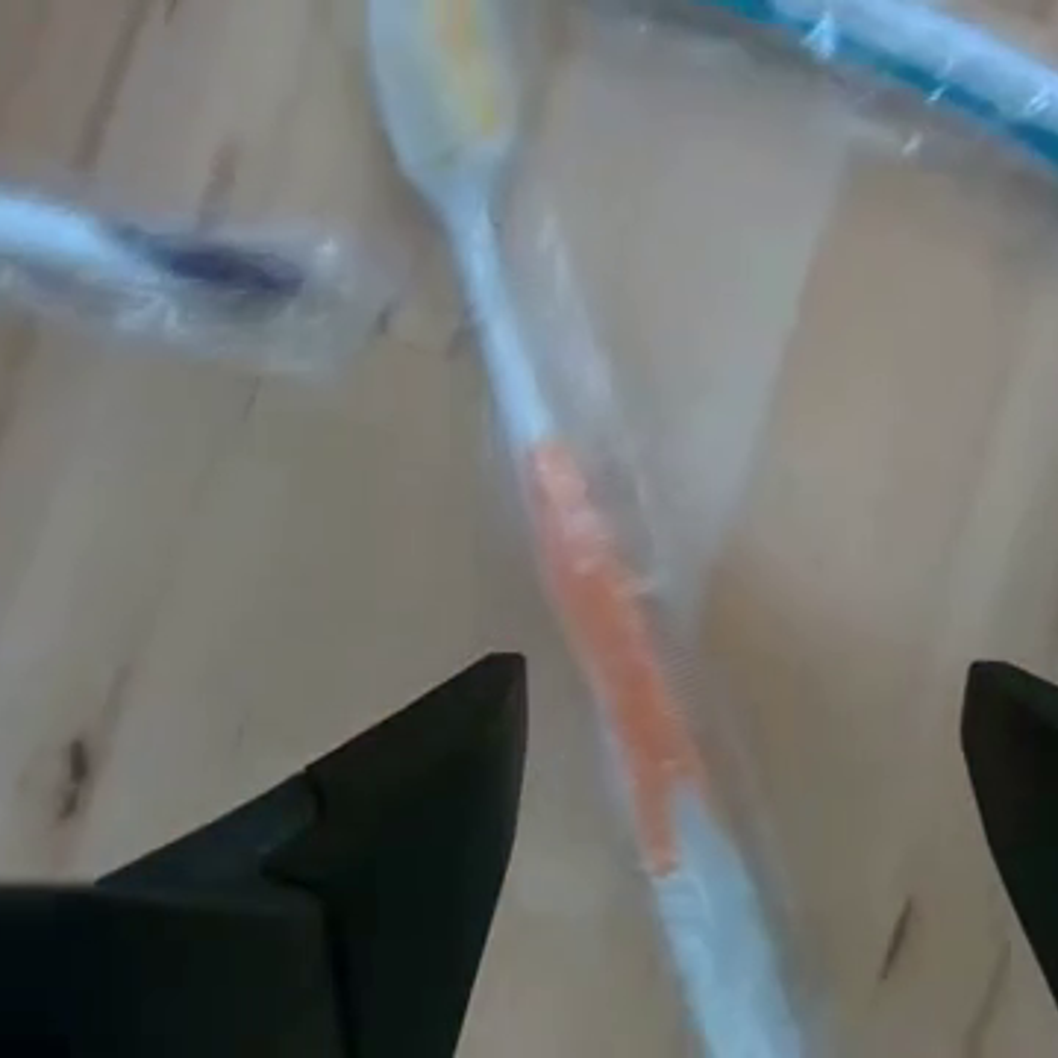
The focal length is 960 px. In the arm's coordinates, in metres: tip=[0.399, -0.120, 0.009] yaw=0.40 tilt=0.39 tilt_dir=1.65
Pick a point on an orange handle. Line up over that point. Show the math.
Orange handle: at (598, 662)
Spot straight below the gripper: (718, 672)
Gap right in the image: about -0.016 m
Gap up in the image: about 0.001 m
Image right, in the arm's axes = (cos(yaw), sin(yaw)) = (cos(0.40), sin(0.40)) = (0.921, 0.389)
Image up, in the arm's axes = (-sin(yaw), cos(yaw)) = (-0.389, 0.921)
Move = gap right * image right + gap up * image up = -0.016 * (0.921, 0.389) + 0.001 * (-0.389, 0.921) = (-0.015, -0.005) m
Target = tip + move = (0.399, -0.120) + (-0.015, -0.005) = (0.384, -0.125) m
Length of the move = sqrt((-0.015)^2 + (-0.005)^2) = 0.016 m
Lined up before the move (within 0.02 m)? 0.016 < 0.02, so yes
